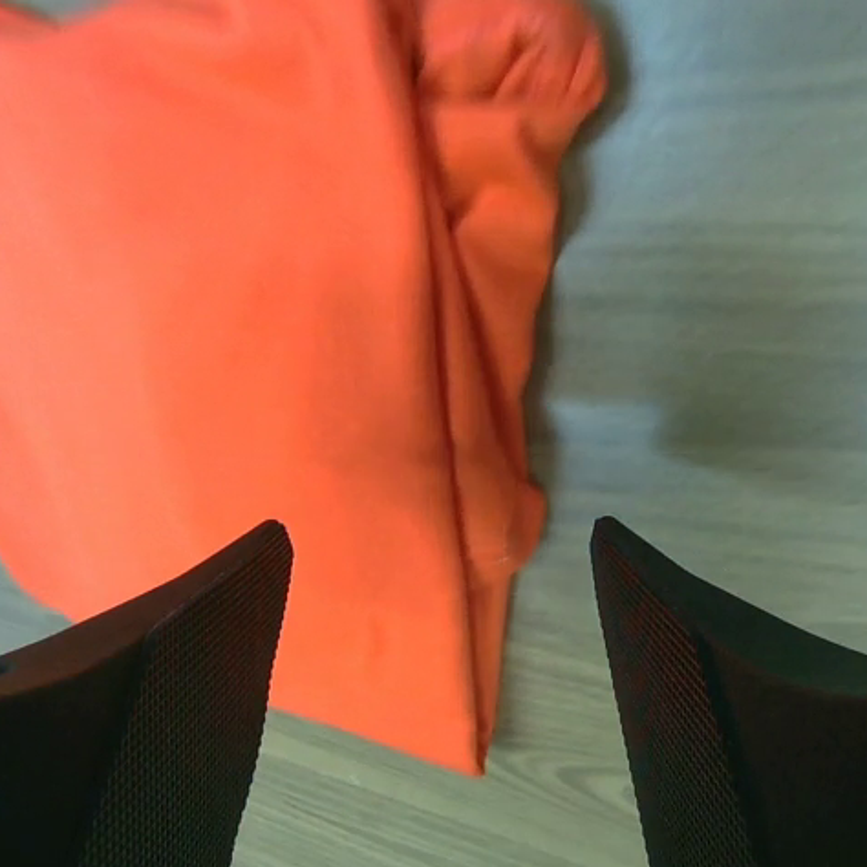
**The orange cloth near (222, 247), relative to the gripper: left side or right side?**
left

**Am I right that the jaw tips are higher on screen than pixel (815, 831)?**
yes

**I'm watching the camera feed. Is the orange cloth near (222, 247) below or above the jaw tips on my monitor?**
above

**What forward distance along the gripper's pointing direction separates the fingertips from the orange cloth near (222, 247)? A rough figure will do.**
8 centimetres

